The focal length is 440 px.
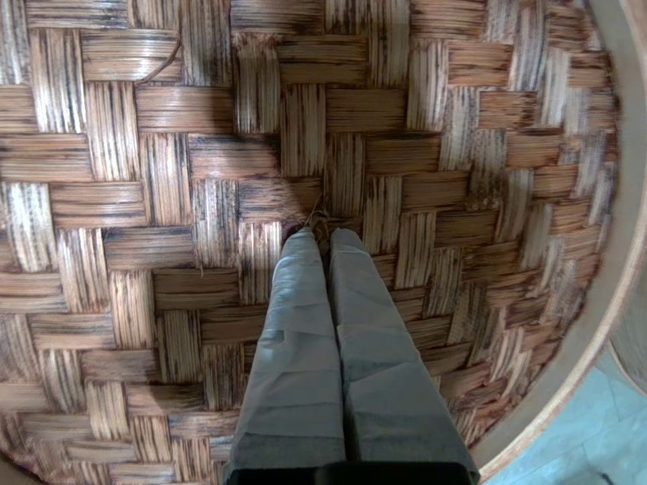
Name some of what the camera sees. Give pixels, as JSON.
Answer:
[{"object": "lid", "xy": [122, 201]}]

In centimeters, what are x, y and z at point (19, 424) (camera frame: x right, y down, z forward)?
(-9.5, 5.7, 12.6)

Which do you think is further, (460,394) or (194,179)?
(460,394)

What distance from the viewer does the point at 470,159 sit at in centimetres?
13.7

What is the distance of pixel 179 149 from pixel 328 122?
42 millimetres

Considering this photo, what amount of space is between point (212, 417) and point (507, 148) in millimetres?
128

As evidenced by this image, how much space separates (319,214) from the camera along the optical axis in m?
0.129

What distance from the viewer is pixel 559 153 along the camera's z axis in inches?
5.81

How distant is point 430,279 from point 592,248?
0.218 ft

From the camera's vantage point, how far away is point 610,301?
0.555 feet

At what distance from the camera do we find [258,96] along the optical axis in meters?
0.115

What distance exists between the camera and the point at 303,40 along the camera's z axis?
11.4 cm

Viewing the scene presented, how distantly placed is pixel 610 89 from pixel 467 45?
2.21 inches

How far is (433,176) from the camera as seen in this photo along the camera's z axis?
0.135 m

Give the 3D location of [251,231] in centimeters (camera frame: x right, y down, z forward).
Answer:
(-2.1, -0.3, 12.5)

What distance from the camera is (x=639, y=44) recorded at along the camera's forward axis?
139 millimetres
